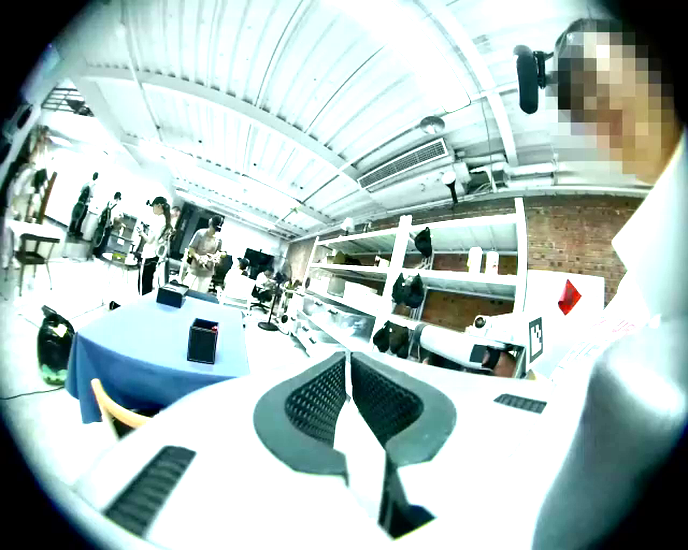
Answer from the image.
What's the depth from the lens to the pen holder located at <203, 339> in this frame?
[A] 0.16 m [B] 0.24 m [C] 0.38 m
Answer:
C
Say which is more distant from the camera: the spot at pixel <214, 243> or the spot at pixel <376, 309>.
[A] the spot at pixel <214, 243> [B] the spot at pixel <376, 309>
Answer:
A
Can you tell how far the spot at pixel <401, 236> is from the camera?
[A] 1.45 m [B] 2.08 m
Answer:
A
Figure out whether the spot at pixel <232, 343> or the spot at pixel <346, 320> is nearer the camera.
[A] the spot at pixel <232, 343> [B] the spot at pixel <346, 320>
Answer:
A
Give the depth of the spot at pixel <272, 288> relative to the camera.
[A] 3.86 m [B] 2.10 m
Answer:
A
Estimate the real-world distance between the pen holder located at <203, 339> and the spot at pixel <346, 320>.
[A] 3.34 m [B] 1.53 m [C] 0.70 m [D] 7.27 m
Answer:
B
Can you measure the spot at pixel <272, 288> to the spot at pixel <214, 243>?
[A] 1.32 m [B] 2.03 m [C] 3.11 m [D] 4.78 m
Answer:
B
